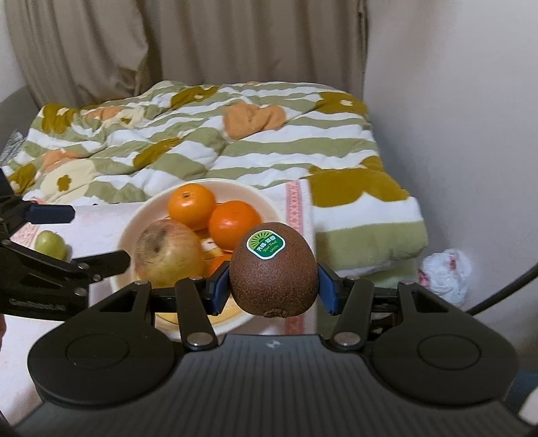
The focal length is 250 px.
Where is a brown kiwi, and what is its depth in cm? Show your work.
Location: (274, 269)
Edge pixels: (229, 270), (317, 270)
Size in the image = 317 - 229 = 88 px
True size ≈ 4.4 cm
Depth = focal length * true size / size in the image = 250 * 4.4 / 88 = 12.5 cm
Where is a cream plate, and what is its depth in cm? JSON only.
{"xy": [135, 228], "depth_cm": 27.6}
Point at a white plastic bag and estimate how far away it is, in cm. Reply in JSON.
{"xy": [444, 272], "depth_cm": 50.4}
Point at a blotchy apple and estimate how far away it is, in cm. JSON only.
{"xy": [168, 256], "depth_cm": 20.3}
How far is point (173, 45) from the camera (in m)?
1.057
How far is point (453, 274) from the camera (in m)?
0.490
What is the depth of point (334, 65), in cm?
118.0
